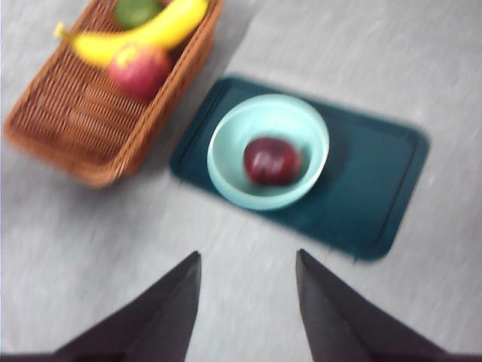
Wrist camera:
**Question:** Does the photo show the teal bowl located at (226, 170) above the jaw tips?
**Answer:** Yes.

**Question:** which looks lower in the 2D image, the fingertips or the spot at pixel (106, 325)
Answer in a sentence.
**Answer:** The spot at pixel (106, 325) is lower in the 2D image.

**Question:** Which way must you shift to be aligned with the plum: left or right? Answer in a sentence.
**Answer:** Compared with the jaws, the plum is off to the right.

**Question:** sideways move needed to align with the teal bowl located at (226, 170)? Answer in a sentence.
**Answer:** Measured left/right from the fingertips, the teal bowl sits 2.2 cm left.

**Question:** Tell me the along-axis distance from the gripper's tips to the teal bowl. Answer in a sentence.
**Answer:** Looking down the gripper's axis, the fingertips are behind the teal bowl by 23.6 cm.

